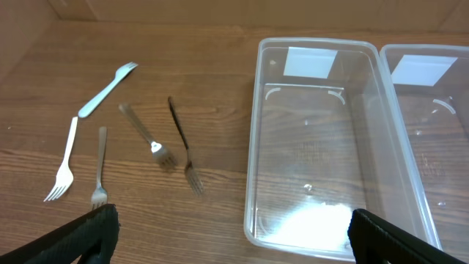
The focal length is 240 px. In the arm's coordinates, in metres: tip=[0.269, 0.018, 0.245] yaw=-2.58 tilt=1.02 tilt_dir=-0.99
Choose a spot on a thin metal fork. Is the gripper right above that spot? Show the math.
Thin metal fork: at (163, 157)
Going straight down, the gripper lands at: (238, 261)
Offset right in the image ≈ -0.123 m
Offset up in the image ≈ 0.150 m
Image right, in the arm's axes = (cos(yaw), sin(yaw)) = (cos(-2.58), sin(-2.58)) = (-0.846, -0.533)
Image up, in the arm's axes = (-sin(yaw), cos(yaw)) = (0.533, -0.846)
Move = offset right × image right + offset up × image up = -0.123 × (-0.846, -0.533) + 0.150 × (0.533, -0.846) = (0.184, -0.061) m
New position = tip + move = (0.269, 0.018) + (0.184, -0.061) = (0.453, -0.043) m
Length of the move = √(0.184² + (-0.061)²) = 0.194 m
Lined up (within 0.02 m)? 0.194 ≥ 0.02, so no
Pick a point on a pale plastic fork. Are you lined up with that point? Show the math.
Pale plastic fork: at (64, 177)
Going straight down, the gripper lands at: (238, 261)
Offset right in the image ≈ -0.281 m
Offset up in the image ≈ 0.117 m
Image right, in the arm's axes = (cos(yaw), sin(yaw)) = (cos(-2.58), sin(-2.58)) = (-0.846, -0.533)
Image up, in the arm's axes = (-sin(yaw), cos(yaw)) = (0.533, -0.846)
Move = offset right × image right + offset up × image up = -0.281 × (-0.846, -0.533) + 0.117 × (0.533, -0.846) = (0.300, 0.051) m
New position = tip + move = (0.269, 0.018) + (0.300, 0.051) = (0.569, 0.069) m
Length of the move = √(0.300² + 0.051²) = 0.304 m
Lined up (within 0.02 m)? 0.304 ≥ 0.02, so no
